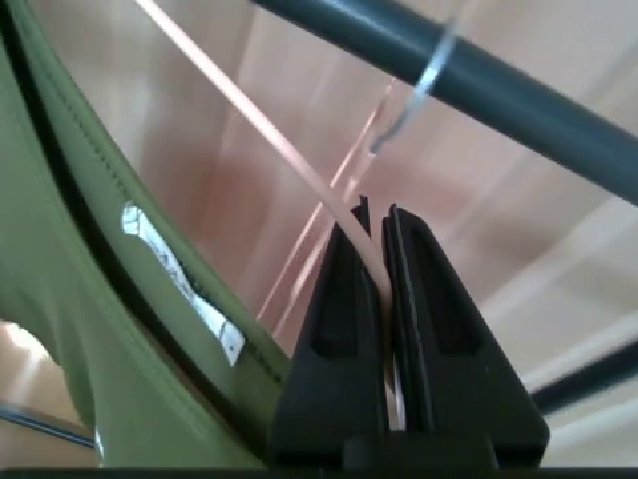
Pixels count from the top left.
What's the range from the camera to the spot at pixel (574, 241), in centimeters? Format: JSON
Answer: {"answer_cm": 58}
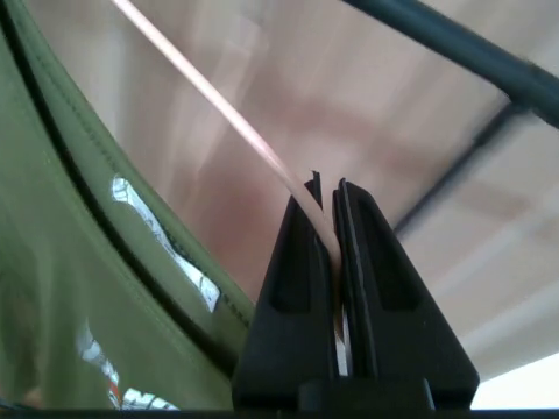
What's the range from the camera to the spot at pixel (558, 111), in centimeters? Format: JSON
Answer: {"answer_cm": 25}
